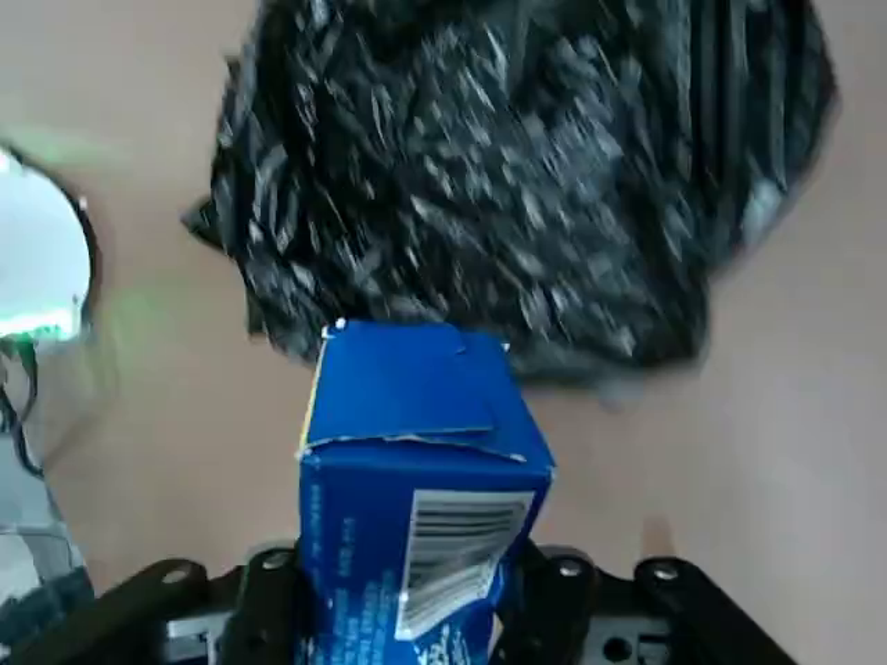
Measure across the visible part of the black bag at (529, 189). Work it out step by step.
Real size ≈ 35.8 cm
Endpoints: (212, 189), (792, 189)
Size in the image = 792 - 212 = 580 px
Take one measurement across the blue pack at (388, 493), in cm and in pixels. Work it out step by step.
Real size ≈ 4.3 cm
Endpoints: (300, 493), (545, 493)
Size in the image = 545 - 300 = 245 px
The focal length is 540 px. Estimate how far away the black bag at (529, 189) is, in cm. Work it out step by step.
Distance = focal length * real size / size in the image = 540 * 35.8 / 580 = 33.3 cm
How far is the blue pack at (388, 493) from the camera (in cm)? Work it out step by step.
Distance = focal length * real size / size in the image = 540 * 4.3 / 245 = 9.5 cm
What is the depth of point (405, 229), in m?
0.386
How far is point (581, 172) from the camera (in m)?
0.325
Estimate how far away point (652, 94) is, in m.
0.287
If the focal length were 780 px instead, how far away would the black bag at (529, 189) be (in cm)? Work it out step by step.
Distance = focal length * real size / size in the image = 780 * 35.8 / 580 = 48.1 cm
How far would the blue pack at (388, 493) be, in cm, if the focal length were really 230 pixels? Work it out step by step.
Distance = focal length * real size / size in the image = 230 * 4.3 / 245 = 4.0 cm
